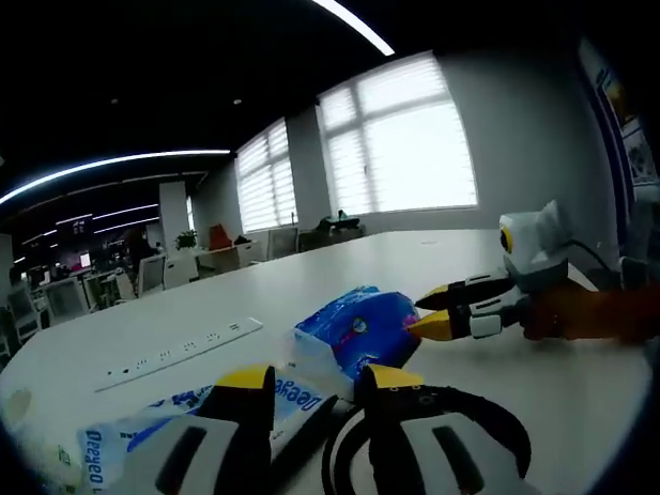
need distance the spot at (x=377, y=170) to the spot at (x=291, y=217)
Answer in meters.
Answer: about 1.52 metres
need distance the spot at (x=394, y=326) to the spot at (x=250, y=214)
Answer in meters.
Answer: about 4.20 metres
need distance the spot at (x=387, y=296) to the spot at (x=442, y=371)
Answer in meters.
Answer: about 0.10 metres
